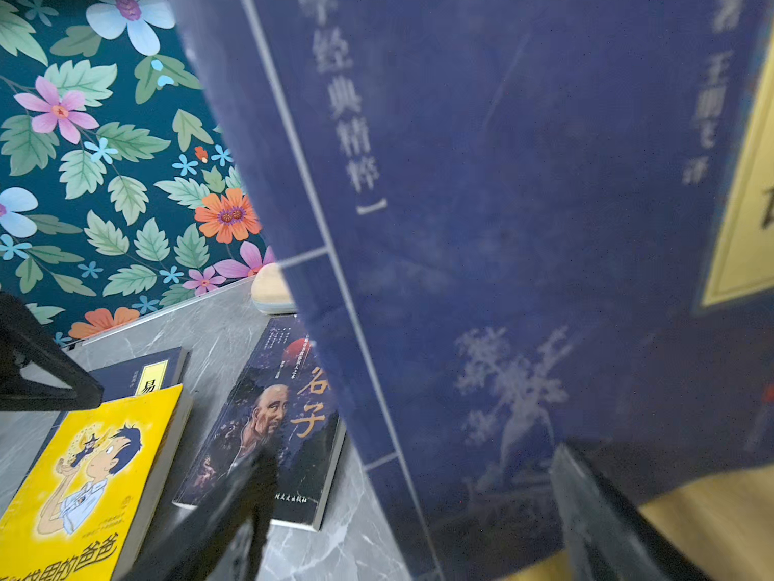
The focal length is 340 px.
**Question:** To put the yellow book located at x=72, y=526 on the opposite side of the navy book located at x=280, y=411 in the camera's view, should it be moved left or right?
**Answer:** right

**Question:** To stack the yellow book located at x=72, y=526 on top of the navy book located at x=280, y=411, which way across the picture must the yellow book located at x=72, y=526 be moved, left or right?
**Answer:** right

